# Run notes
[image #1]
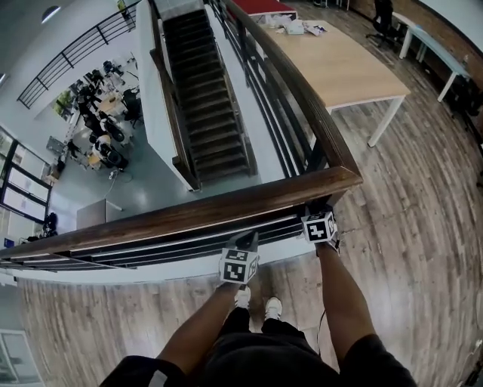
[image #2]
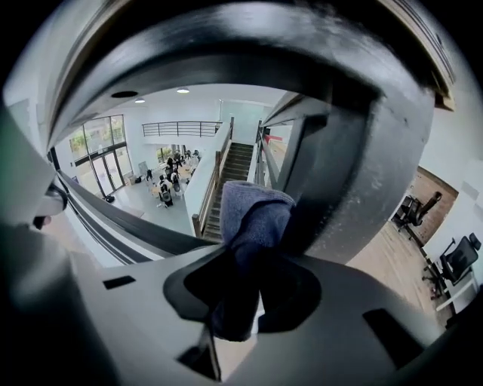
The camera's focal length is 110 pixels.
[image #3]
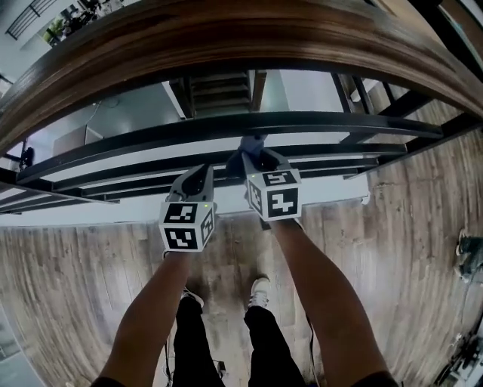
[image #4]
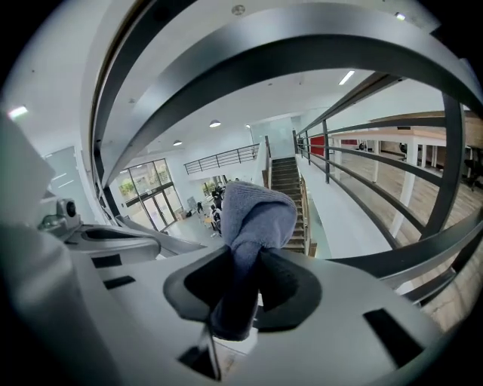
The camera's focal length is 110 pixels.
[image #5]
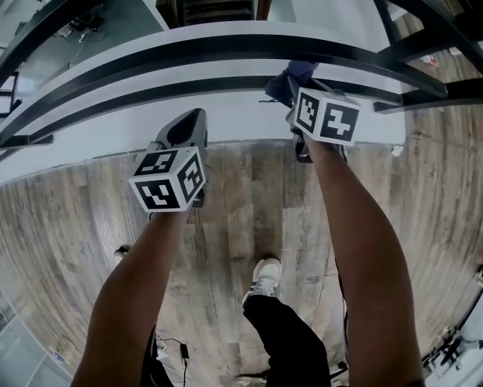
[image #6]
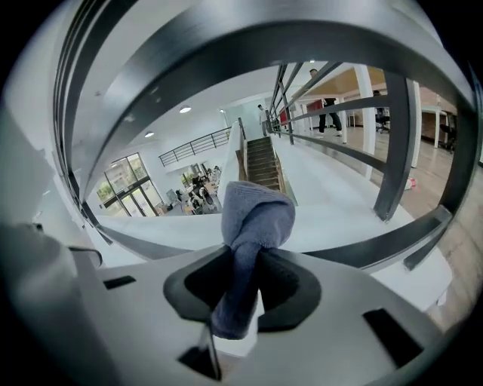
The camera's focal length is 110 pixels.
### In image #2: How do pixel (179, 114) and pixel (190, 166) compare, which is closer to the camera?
pixel (179, 114)

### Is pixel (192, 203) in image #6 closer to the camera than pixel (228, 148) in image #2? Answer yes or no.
Yes

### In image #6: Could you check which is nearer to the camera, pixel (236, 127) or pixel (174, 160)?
pixel (236, 127)

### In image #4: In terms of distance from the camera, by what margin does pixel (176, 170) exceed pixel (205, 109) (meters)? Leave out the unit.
2.70

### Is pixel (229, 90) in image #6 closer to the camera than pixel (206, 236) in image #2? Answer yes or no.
No

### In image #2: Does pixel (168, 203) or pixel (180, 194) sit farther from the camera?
pixel (180, 194)

